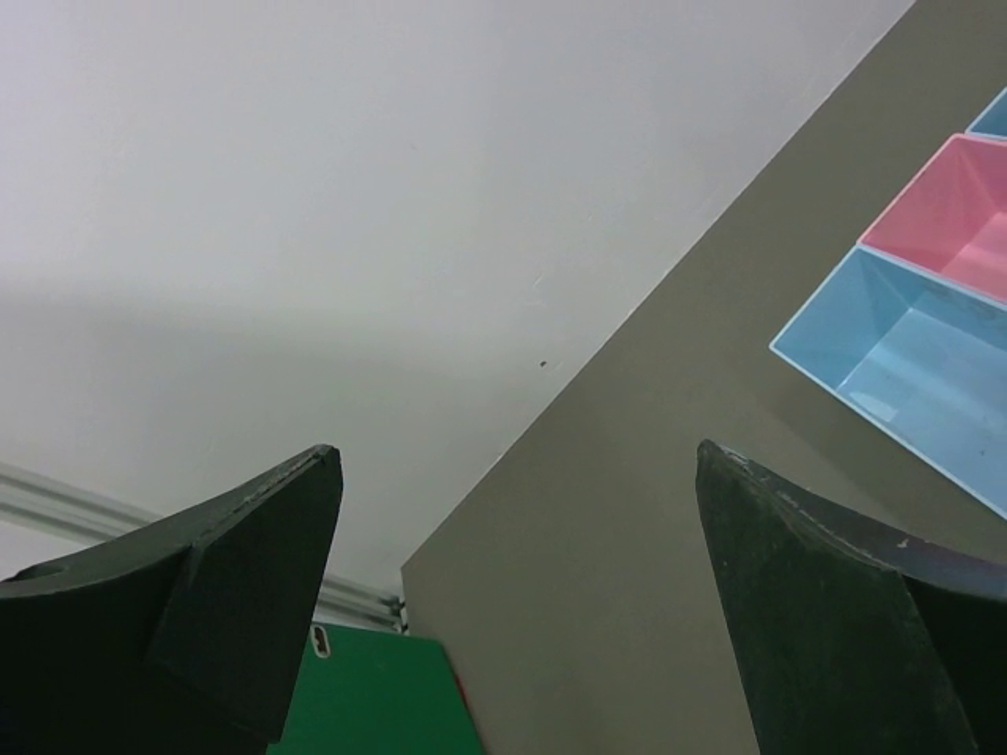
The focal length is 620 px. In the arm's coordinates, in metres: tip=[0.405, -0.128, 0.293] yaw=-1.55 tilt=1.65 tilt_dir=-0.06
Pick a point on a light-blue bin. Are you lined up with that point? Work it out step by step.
Light-blue bin: pixel (913, 362)
Going straight down, the gripper lands at: (960, 717)
Offset right in the picture: about 0.065 m, ignoring height (the point only appears left of the landing spot because of the viewpoint)
Offset up in the picture: about 0.175 m
Picture right, in the arm's axes = (cos(yaw), sin(yaw)) = (cos(-1.55), sin(-1.55)) = (0.021, -1.000)
Picture up, in the arm's axes = (-sin(yaw), cos(yaw)) = (1.000, 0.021)
Move = offset right * picture right + offset up * picture up = 0.065 * (0.021, -1.000) + 0.175 * (1.000, 0.021) = (0.176, -0.061) m
Target = tip + move = (0.405, -0.128) + (0.176, -0.061) = (0.581, -0.189) m
Length of the move = sqrt(0.176^2 + (-0.061)^2) = 0.186 m
Lined up (within 0.02 m)? 0.186 >= 0.02, so no
